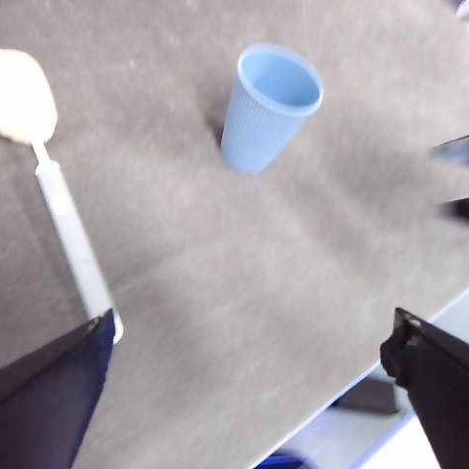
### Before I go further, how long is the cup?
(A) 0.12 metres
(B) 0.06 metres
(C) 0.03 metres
A

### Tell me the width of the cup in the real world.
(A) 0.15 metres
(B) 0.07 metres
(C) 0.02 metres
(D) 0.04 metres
B

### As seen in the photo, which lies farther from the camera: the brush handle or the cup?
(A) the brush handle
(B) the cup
B

